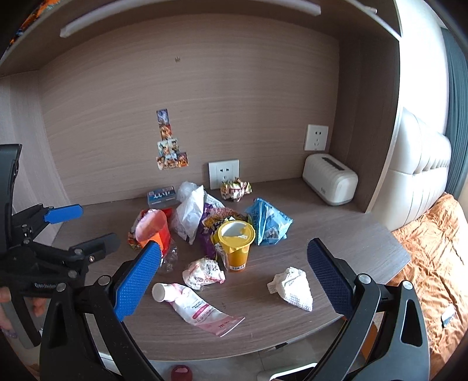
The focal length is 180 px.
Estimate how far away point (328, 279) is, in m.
0.08
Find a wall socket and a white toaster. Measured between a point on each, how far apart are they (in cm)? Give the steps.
Wall socket: at (224, 173), depth ≈ 50.3 cm
White toaster: at (329, 188), depth ≈ 43.3 cm
Gap in the image plane ≈ 28.6 cm
Depth gap = 50.3 - 43.3 = 7.0 cm
Distance = √(gap in the image plane² + depth gap²) = √(28.6² + 7.0²) = 29.4 cm
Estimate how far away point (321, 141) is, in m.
0.52
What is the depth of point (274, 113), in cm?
44.4
